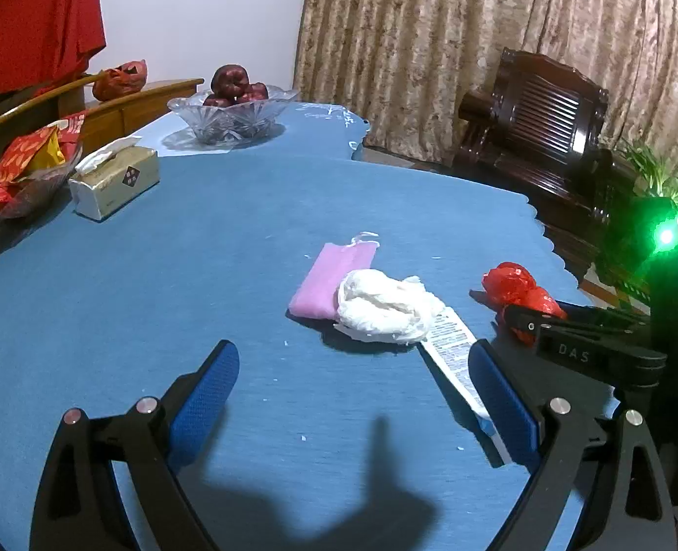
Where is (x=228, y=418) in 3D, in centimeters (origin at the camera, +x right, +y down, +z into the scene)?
(-6.6, 8.5, 15.6)

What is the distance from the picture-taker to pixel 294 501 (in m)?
0.124

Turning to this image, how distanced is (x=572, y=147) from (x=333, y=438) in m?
1.867

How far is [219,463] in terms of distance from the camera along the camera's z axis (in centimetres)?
13.4

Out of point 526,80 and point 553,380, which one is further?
point 526,80

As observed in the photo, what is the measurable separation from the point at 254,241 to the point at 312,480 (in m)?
0.217

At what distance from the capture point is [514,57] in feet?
3.837

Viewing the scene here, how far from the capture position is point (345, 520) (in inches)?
4.62

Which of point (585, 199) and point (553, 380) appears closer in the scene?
point (553, 380)

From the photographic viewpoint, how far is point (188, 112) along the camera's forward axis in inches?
17.42

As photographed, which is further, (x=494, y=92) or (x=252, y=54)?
(x=252, y=54)

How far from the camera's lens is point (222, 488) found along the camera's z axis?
0.123 meters

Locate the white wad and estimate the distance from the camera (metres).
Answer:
[386, 305], 0.185 metres

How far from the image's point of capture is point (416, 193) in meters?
0.380

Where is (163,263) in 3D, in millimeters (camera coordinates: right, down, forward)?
(-165, -10, 249)

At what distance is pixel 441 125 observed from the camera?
6.001 feet

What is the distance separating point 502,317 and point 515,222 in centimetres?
20.2

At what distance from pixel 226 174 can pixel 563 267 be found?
471mm
